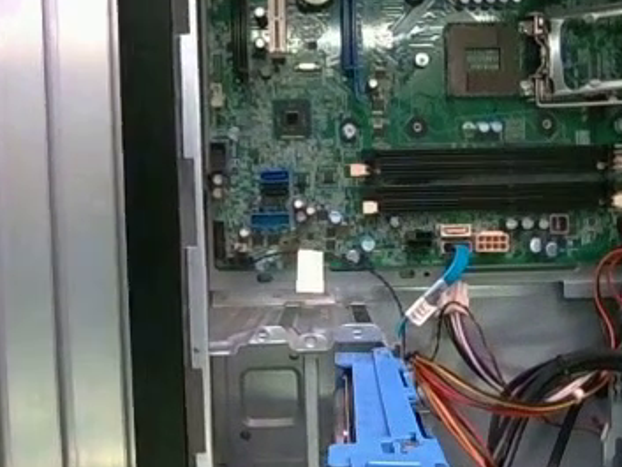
distance from the surface at x=395, y=228 to the surface at x=37, y=122 ... 0.22 meters
distance camera to the surface at x=155, y=110 ... 0.25 meters
the surface at x=615, y=221 depth estimate ... 0.40 meters
deeper of the surface at x=395, y=228 and the surface at x=136, y=118 ... the surface at x=395, y=228
